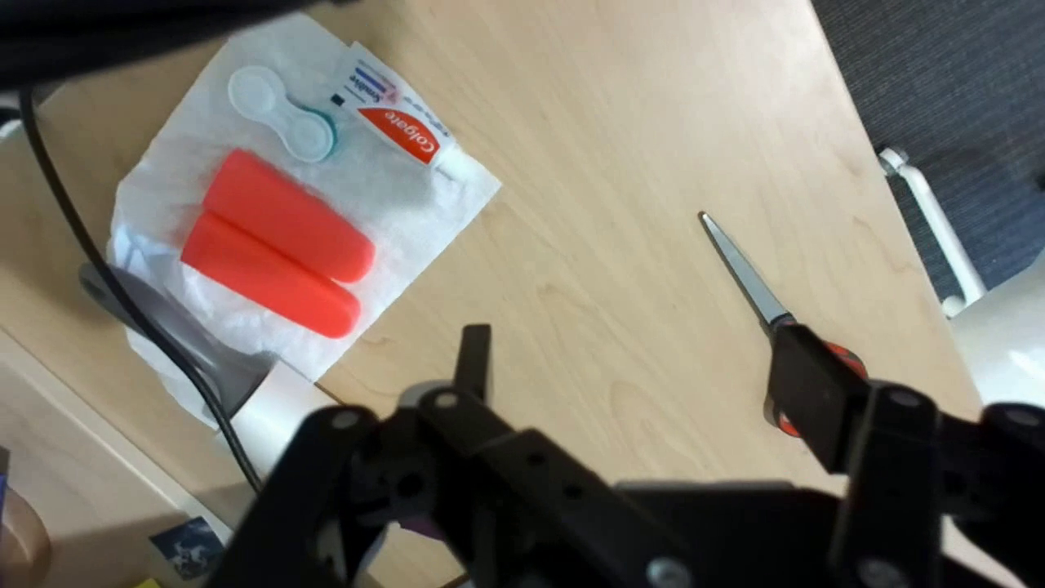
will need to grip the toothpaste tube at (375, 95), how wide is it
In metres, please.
0.033 m

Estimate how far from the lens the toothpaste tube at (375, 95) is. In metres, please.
0.353 m

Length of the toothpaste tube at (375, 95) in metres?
0.093 m

